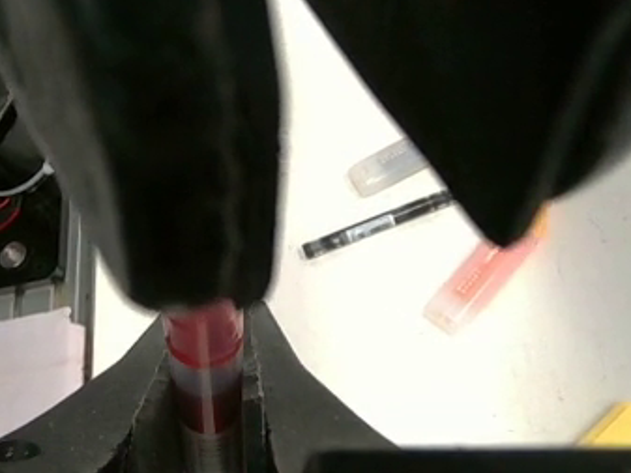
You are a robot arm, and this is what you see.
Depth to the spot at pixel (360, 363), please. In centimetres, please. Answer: 42.0
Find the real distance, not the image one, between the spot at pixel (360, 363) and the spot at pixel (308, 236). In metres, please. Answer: 0.090
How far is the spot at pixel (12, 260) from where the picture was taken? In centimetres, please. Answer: 49.2
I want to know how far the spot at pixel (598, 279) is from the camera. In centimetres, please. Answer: 41.7
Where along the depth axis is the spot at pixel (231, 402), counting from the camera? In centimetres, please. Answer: 10.3
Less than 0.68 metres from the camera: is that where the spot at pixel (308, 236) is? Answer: yes
